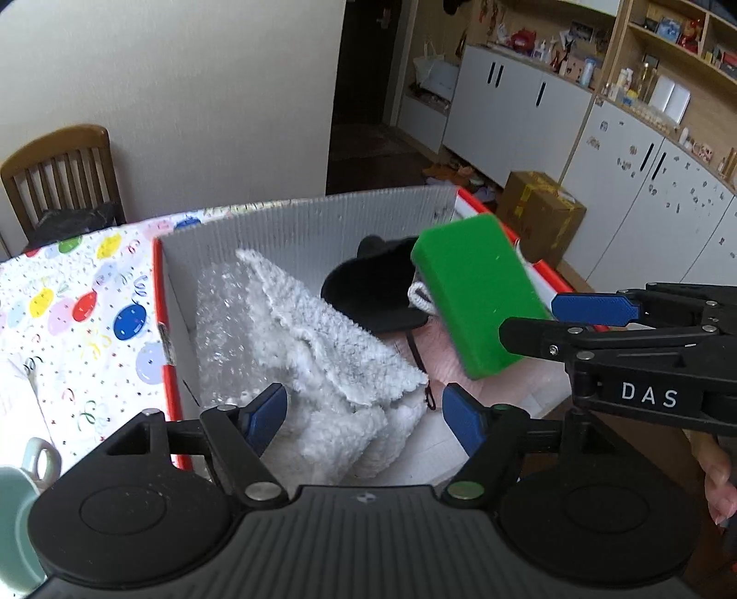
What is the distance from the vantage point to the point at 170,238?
0.210m

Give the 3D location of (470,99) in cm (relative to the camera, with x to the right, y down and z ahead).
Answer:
(64.0, -127.7, 178.3)

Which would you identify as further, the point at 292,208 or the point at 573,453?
the point at 292,208

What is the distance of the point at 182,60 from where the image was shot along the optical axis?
2.164ft

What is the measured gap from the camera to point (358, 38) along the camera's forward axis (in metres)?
2.005

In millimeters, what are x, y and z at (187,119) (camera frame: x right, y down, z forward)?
(-521, -546, 798)

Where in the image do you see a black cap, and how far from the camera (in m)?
[373,290], 0.241 m

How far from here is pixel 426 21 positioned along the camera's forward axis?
6.272 feet

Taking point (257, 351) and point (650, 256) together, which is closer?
point (257, 351)

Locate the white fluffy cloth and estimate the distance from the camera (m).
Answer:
(331,350), 0.185 m

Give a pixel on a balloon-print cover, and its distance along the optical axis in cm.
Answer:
(78, 299), 27.5 cm

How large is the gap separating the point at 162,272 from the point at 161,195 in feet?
3.152

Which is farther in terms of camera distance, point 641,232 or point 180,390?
point 641,232

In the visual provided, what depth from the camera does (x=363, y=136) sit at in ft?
8.072

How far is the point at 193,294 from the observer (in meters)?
0.251

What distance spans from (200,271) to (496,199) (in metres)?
2.089

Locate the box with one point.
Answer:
(294,230)

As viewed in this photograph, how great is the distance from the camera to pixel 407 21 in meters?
1.922

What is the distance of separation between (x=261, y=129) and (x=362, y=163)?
4.202 ft

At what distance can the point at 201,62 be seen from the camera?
27.27 inches

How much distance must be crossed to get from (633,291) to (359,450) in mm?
166
